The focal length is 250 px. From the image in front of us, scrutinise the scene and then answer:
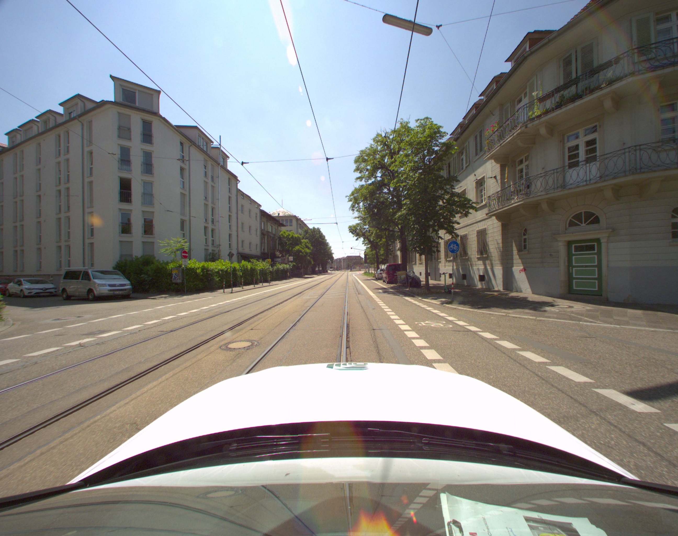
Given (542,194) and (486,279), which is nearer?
(542,194)

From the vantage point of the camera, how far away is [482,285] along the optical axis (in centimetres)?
1668

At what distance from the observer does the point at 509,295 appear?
1279 centimetres

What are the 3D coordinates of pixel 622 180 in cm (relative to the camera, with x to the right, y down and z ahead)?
(967, -293, 882)

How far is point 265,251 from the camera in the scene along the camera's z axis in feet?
174

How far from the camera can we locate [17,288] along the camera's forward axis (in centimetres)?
1911

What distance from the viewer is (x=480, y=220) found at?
55.2 feet

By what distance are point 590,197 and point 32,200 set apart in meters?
46.3

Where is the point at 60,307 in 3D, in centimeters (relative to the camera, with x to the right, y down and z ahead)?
(-1380, 198, 1233)

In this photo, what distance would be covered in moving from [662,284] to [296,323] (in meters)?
12.8

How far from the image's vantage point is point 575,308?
9.10 metres

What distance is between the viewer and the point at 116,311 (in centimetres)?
1062

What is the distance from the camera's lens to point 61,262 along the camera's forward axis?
953 inches

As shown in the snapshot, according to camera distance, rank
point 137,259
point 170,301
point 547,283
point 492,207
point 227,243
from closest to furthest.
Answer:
point 547,283
point 170,301
point 492,207
point 137,259
point 227,243

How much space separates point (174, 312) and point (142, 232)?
1757cm

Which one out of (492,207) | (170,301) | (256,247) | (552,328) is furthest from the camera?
(256,247)

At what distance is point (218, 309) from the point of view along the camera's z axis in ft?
33.5

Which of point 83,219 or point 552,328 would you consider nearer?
point 552,328

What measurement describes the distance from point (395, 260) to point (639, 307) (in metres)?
38.7

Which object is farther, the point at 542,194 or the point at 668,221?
the point at 542,194

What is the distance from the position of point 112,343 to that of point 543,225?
1600 centimetres

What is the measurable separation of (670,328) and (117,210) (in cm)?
3180

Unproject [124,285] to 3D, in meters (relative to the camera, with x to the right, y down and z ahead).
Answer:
(-13.85, 1.18, 16.00)
